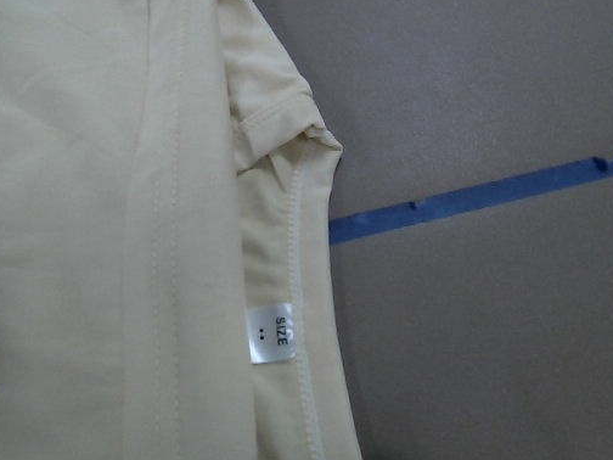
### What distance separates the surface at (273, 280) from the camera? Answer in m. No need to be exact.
0.20 m

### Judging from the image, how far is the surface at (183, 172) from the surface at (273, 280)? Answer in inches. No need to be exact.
2 in

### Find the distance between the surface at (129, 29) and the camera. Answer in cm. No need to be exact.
27 cm

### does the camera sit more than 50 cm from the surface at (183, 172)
No

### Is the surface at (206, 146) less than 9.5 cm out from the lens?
No

